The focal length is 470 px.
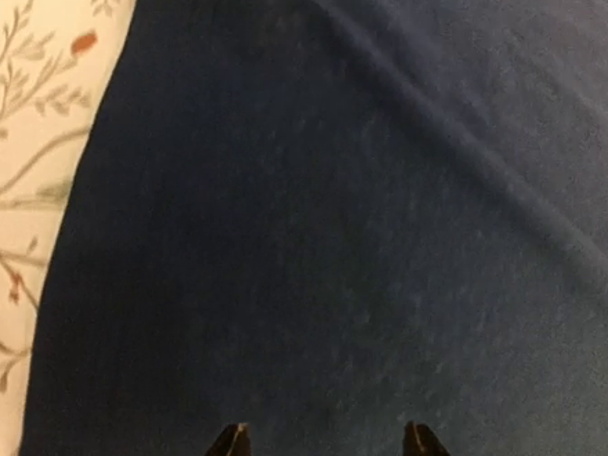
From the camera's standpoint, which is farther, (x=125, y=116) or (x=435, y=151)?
(x=435, y=151)

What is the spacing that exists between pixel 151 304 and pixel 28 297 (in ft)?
0.123

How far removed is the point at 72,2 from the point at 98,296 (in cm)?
9.5

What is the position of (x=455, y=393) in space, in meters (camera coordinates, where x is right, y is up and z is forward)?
(0.050, -0.056, 0.147)

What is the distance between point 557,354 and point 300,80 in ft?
0.454

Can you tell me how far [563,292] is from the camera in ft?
0.532

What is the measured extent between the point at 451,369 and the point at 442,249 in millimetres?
41

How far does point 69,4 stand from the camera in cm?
13.1

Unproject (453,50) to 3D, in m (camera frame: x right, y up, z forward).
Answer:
(0.056, 0.066, 0.161)

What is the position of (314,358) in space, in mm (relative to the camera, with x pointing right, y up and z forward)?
(3, -39, 137)

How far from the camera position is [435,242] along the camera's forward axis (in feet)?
0.494

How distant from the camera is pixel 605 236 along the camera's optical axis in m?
0.171

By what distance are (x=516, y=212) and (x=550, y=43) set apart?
82mm

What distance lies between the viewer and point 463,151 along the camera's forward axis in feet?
0.514

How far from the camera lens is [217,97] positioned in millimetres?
138

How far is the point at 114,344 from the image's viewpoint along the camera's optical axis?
0.407 ft

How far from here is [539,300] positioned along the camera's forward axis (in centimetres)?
15.9

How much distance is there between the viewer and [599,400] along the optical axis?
16.3cm

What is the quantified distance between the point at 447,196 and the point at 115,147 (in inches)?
4.21

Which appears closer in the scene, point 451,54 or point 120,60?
point 120,60

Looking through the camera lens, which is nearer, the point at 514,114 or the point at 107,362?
the point at 107,362
